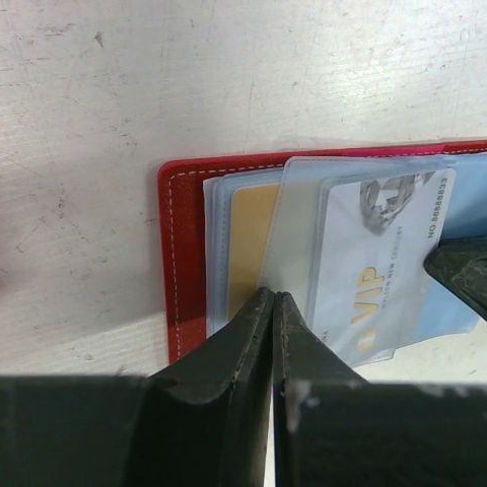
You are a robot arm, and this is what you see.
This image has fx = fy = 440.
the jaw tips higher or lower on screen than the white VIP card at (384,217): Lower.
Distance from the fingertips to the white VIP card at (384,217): 5cm.
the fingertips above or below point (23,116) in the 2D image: Below.
